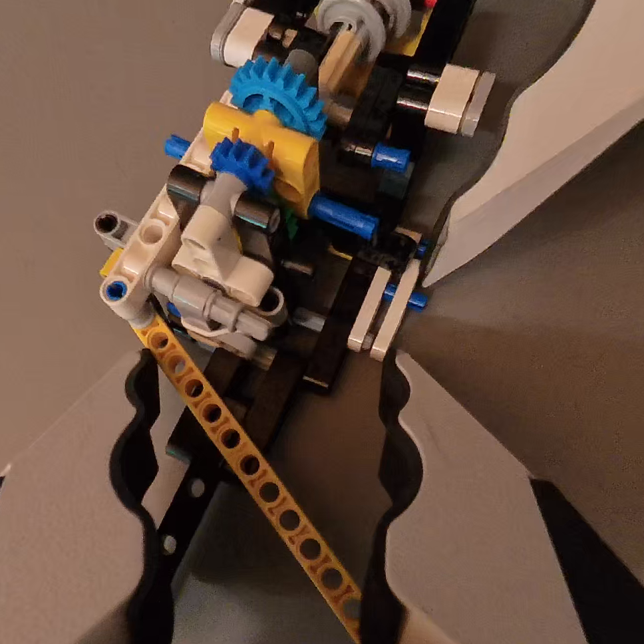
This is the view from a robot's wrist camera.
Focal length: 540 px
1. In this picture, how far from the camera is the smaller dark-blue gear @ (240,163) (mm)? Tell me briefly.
112 mm from the camera.
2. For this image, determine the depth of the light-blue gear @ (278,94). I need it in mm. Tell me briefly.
116 mm.
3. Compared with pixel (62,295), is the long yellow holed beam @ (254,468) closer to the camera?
Yes
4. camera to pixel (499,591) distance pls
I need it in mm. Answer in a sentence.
That's 70 mm.
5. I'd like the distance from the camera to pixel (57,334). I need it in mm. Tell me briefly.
Close to 164 mm.
